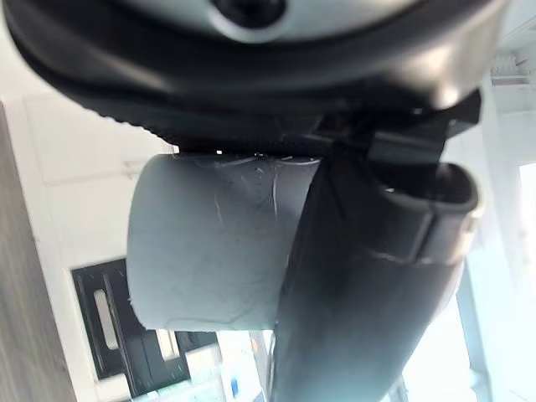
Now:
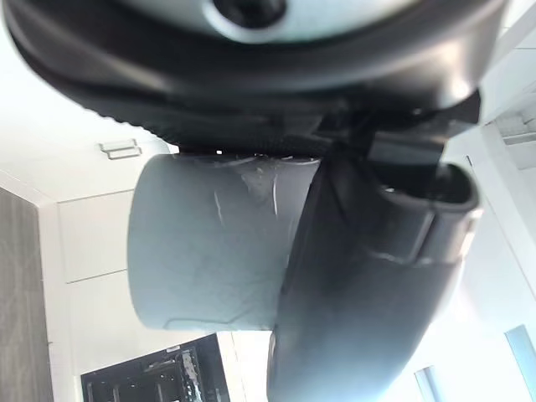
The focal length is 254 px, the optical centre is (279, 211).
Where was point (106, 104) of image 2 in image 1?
on the gripper
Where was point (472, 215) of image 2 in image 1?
on the gripper
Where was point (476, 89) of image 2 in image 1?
on the gripper
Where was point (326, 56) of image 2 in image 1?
on the gripper
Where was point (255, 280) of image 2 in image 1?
moved
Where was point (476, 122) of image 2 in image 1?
on the gripper
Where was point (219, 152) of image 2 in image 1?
on the gripper
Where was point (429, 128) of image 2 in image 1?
on the gripper
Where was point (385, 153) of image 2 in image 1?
on the gripper
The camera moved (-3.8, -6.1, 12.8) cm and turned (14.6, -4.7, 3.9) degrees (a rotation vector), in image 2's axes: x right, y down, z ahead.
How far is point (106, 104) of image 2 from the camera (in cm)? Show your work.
Same point in image 1: it moves with the camera, so can't triangulate
Depth ≈ 5.5 cm
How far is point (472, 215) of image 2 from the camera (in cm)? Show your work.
Same point in image 1: it moves with the camera, so can't triangulate
Depth ≈ 5.0 cm
